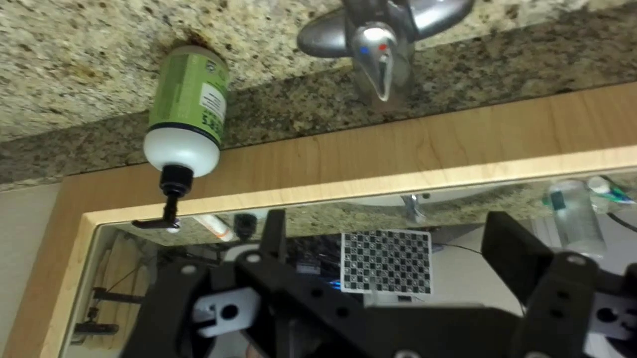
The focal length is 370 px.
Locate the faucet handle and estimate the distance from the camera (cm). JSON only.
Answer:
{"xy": [374, 57], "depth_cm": 24.8}

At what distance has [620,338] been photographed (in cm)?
11.3

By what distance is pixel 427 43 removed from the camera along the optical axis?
0.340 m

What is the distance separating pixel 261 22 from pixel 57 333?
1.220ft

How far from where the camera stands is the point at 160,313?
3.52 inches

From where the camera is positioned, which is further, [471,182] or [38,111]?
[38,111]

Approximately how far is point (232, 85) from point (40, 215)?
0.299m

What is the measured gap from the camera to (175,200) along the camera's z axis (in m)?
0.318

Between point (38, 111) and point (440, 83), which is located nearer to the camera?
point (440, 83)

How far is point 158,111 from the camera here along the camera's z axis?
0.323m

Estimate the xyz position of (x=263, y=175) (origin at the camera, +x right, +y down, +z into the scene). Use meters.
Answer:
(-0.054, -0.005, 0.353)

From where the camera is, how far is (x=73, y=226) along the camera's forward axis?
417 millimetres

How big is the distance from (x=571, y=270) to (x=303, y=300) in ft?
0.271

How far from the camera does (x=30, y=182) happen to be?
0.485m

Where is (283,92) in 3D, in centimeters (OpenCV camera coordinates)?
(-3.7, -9.3, 38.7)

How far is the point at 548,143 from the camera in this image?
0.280 metres

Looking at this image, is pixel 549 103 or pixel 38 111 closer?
pixel 549 103

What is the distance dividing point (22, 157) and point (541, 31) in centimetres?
64.2
